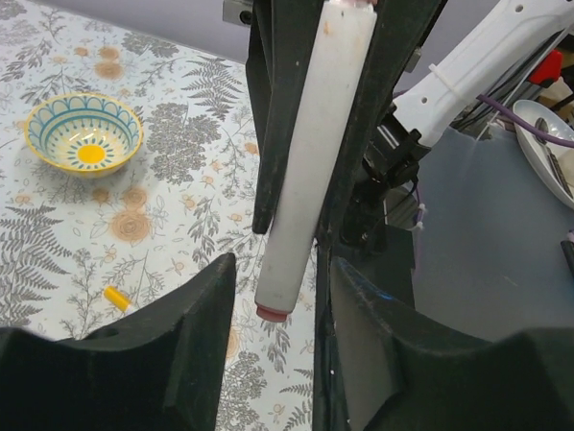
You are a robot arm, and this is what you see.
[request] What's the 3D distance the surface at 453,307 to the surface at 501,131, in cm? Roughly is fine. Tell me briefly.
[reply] Going straight from the surface at 453,307 to the surface at 501,131 covers 48 cm.
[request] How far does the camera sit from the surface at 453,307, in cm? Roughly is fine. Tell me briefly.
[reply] From the viewpoint of this photo, the surface at 453,307 is 52 cm away.
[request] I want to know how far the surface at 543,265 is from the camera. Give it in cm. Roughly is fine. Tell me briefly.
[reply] Looking through the camera, the surface at 543,265 is about 62 cm away.
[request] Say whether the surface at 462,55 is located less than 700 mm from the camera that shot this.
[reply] yes
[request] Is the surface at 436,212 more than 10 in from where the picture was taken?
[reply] yes
